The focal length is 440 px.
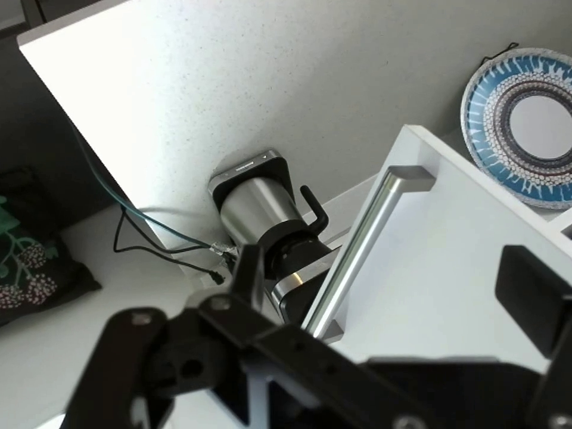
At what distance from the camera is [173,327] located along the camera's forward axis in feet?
0.37

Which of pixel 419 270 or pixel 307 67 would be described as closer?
pixel 419 270

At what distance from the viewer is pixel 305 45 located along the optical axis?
2.672ft

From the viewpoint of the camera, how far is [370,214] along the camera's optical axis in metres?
0.29

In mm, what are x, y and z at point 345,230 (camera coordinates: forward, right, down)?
(1132, 156, 41)

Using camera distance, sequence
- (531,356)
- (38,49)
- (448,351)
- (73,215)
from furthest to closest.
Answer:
(73,215), (38,49), (448,351), (531,356)

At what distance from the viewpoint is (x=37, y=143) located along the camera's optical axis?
1079 millimetres

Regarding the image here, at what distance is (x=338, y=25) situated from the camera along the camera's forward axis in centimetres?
82.0

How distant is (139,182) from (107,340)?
77.0cm

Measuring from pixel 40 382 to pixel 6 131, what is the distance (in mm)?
582

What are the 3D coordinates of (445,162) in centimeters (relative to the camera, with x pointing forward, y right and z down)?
(27.5, 10.1, -3.3)

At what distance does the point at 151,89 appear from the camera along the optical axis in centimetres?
72.4

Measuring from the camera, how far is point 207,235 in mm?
1019

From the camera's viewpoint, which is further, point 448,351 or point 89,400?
point 448,351

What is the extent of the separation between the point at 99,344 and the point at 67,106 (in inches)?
26.52

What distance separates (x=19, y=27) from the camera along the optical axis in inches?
36.51

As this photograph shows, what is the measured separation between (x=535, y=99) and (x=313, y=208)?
0.66m

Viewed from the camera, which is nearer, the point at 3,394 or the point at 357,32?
the point at 357,32

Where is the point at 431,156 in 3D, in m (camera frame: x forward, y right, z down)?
(0.283, 0.095, -0.038)

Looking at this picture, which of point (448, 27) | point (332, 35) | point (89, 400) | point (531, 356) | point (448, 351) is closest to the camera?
point (89, 400)

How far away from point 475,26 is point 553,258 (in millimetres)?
953

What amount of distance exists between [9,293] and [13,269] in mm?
54

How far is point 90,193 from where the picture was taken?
1243mm
